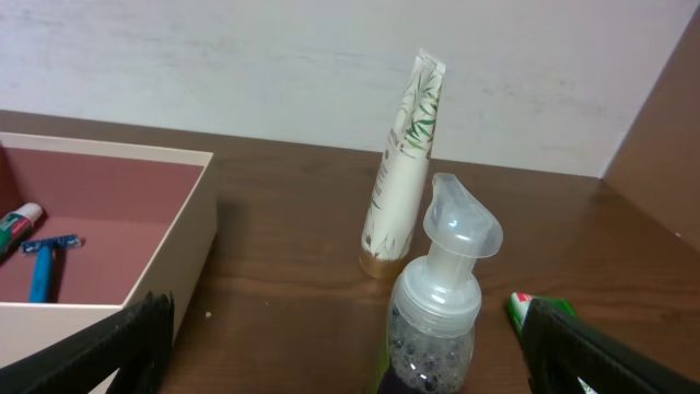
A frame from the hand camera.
How wide is the white leaf-printed tube where the fingers would close on it? Round it.
4 cm
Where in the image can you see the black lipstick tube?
No black lipstick tube visible
